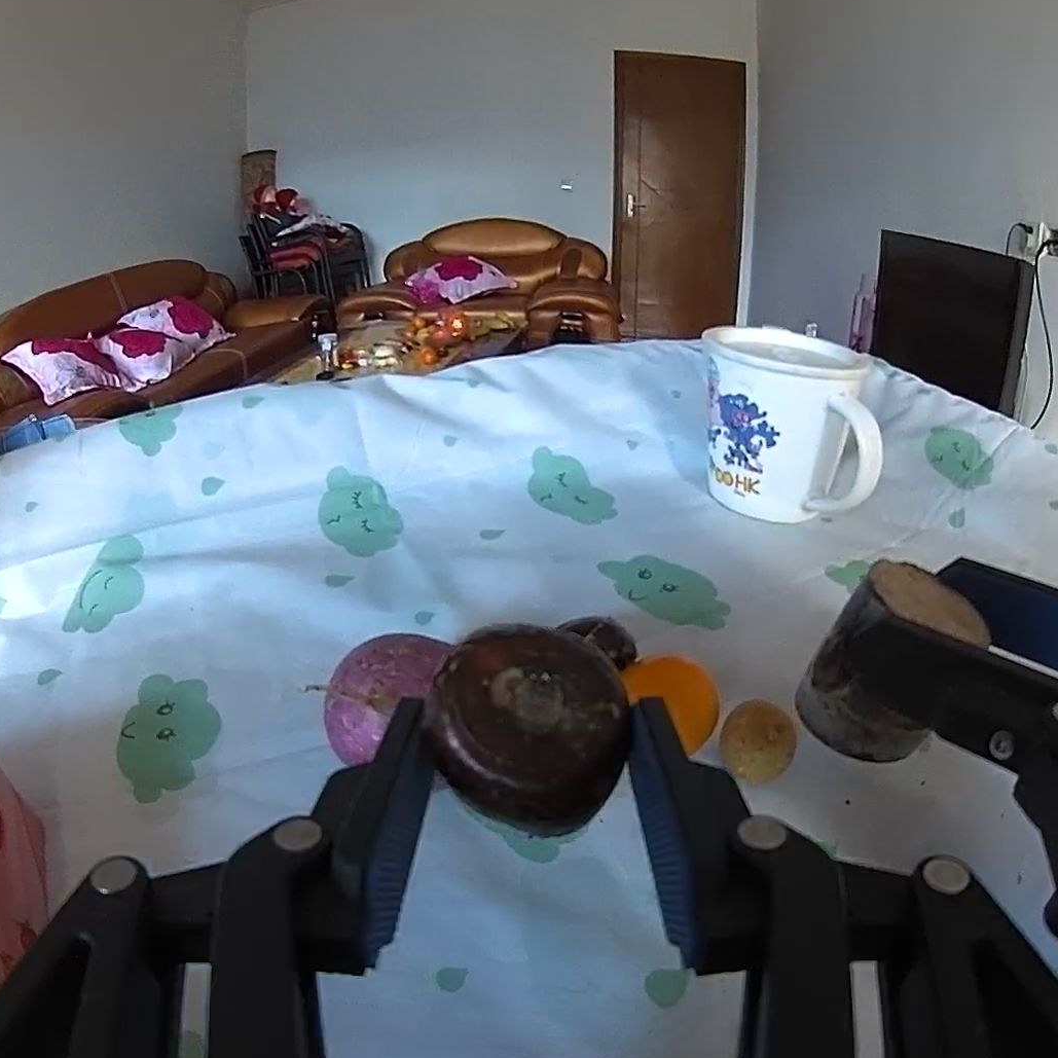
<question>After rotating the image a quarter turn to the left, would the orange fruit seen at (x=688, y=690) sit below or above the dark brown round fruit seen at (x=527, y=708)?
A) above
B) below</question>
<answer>A) above</answer>
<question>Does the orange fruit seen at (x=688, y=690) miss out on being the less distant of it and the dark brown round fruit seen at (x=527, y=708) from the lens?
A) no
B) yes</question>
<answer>B) yes</answer>
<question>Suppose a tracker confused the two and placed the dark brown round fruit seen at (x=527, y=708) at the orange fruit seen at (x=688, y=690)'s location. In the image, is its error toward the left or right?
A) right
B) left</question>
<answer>A) right</answer>
